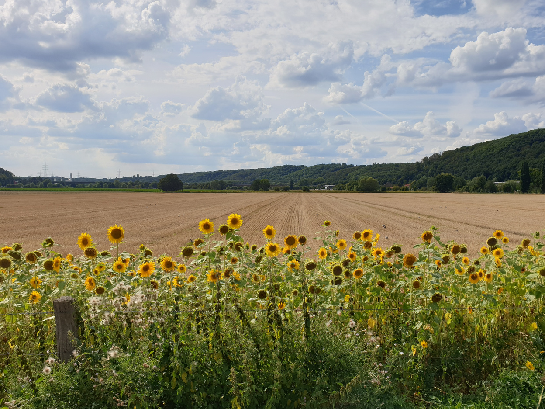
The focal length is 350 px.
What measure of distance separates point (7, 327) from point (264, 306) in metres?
3.11

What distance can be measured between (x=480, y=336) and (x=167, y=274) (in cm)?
401

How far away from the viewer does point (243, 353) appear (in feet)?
11.1

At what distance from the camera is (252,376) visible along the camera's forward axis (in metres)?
3.26

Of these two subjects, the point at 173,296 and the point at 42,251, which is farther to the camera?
the point at 42,251

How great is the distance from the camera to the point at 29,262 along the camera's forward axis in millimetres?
4816

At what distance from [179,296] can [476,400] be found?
3344mm

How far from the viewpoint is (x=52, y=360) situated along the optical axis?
3323 millimetres

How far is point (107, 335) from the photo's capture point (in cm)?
374

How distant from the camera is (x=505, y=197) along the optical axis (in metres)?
71.7

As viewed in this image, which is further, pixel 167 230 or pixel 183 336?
pixel 167 230

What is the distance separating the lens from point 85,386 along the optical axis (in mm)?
3155

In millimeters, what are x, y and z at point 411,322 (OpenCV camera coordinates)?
(1765, 1495, 4468)

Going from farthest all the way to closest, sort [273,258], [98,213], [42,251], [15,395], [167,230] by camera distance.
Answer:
[98,213], [167,230], [42,251], [273,258], [15,395]

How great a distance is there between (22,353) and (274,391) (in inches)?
109

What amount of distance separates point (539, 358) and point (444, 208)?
42.4m

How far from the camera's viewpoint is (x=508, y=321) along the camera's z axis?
15.2ft

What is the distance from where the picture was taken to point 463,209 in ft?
132

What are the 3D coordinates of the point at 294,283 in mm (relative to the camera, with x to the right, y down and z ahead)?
(281, 998, 4463)

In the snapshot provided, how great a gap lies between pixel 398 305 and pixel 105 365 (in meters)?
3.52

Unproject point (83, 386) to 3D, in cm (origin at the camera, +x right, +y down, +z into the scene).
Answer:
(-167, 161, 315)

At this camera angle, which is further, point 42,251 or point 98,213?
point 98,213

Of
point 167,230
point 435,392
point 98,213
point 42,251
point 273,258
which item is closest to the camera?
point 435,392
